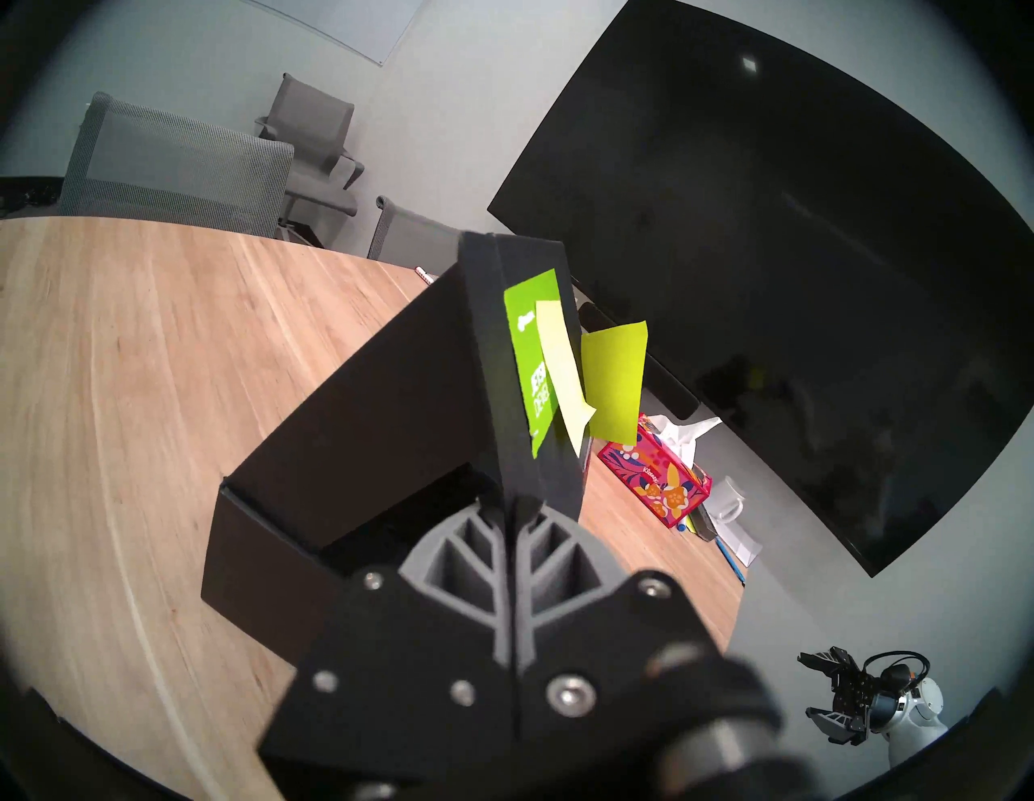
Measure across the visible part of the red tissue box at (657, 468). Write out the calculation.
Real span ≈ 12.2 cm
Edges: (634, 492), (673, 453)
Span in the image = √((673 - 634)² + (492 - 453)²) = 55 px
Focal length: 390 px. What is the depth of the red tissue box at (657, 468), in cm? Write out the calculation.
Distance from the camera = focal length · real span / span in the image = 390 · 12.2 / 55 = 86.5 cm
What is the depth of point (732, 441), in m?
1.118
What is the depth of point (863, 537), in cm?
81.4
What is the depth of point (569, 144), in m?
1.240
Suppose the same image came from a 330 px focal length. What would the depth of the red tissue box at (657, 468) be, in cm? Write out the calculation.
Distance from the camera = focal length · real span / span in the image = 330 · 12.2 / 55 = 73.2 cm
